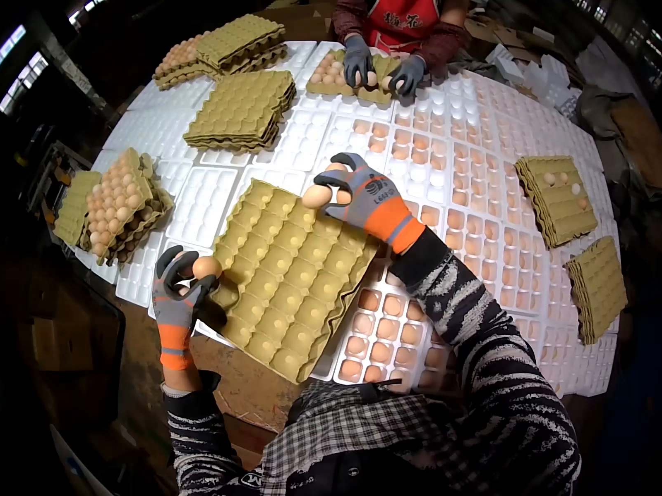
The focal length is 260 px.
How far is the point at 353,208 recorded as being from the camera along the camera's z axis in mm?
351

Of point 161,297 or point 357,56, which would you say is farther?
point 357,56

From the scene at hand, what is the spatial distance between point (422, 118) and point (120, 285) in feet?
3.73

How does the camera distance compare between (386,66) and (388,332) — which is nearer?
(388,332)

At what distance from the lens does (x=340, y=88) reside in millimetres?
733

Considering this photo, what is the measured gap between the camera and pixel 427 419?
0.817 ft

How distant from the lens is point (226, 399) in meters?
1.25

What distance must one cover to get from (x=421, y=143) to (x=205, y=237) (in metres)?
0.69

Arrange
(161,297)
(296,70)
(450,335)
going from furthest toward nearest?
(296,70)
(450,335)
(161,297)

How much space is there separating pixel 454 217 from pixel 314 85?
24.24 inches

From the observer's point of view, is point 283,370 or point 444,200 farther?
point 444,200

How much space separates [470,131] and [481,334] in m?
0.70

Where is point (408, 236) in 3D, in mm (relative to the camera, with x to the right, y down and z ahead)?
(104, -16, 332)

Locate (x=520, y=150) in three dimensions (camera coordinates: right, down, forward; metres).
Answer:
(0.674, -0.345, 0.668)

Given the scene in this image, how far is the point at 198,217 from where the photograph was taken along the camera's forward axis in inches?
25.82

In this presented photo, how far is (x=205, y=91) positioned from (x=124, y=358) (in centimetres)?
186.3

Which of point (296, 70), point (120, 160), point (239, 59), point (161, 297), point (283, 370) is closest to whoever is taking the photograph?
point (161, 297)

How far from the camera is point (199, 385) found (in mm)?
317

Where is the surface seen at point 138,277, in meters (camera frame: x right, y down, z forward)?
(-0.598, 0.093, 0.619)

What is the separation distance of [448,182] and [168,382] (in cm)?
76.7

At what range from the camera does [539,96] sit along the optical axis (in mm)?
1089

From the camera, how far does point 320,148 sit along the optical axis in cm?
68.3

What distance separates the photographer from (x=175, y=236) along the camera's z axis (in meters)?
0.64
